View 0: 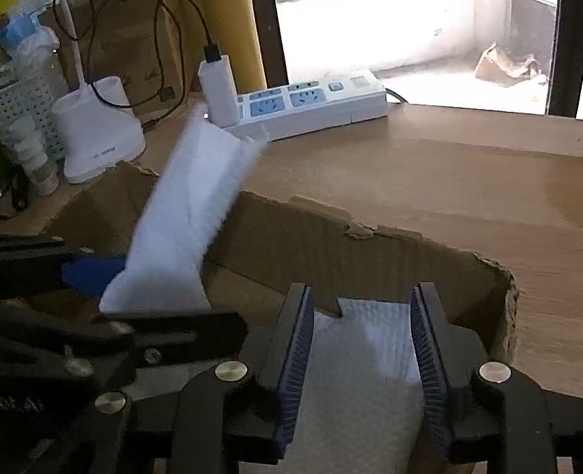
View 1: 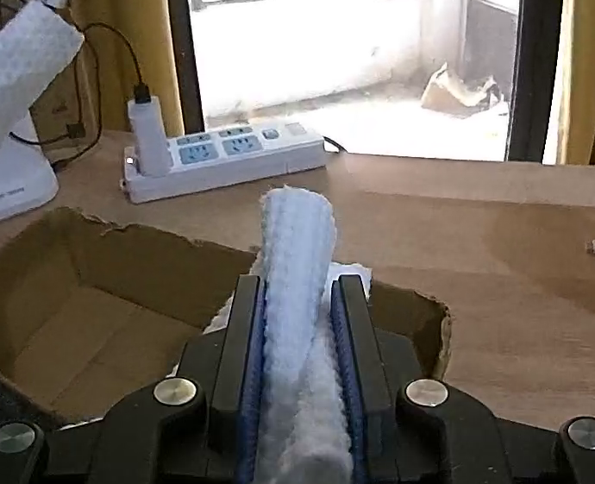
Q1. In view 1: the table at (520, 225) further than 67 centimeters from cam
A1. no

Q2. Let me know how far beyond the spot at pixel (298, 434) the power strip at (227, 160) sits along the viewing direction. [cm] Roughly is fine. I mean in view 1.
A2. 38 centimeters

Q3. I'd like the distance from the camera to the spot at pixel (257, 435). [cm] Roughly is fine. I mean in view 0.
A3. 7 centimeters

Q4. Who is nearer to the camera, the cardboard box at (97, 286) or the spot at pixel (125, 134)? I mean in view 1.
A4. the cardboard box at (97, 286)

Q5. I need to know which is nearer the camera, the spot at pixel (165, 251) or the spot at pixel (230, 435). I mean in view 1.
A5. the spot at pixel (230, 435)

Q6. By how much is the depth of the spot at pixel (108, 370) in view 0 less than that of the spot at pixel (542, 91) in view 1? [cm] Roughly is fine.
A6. 108 centimeters

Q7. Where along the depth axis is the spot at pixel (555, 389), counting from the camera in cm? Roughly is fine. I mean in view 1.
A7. 27 centimeters

